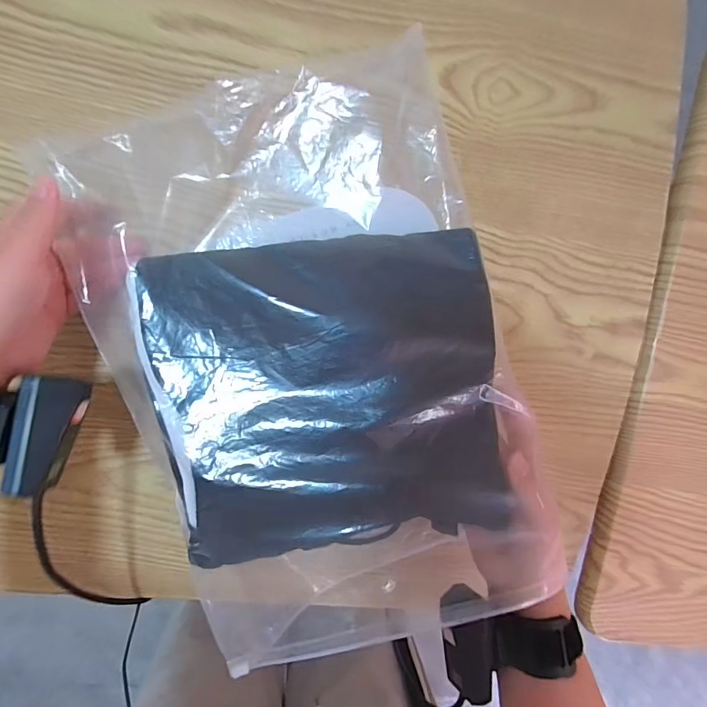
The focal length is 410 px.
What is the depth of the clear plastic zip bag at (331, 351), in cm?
29.5
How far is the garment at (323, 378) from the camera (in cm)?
28.2
